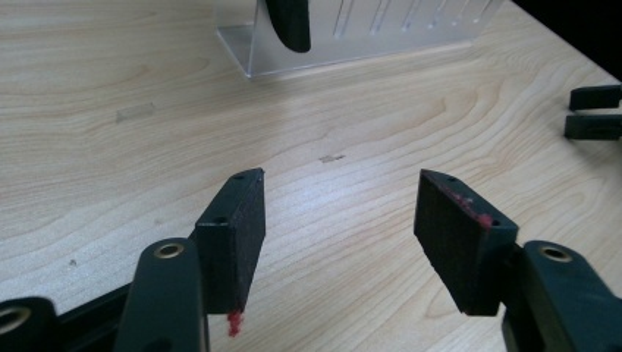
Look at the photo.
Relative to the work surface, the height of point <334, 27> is 3.6 centimetres.
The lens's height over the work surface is 16.1 centimetres.
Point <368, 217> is 0.0 centimetres above the work surface.
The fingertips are 6.9 centimetres off the work surface.
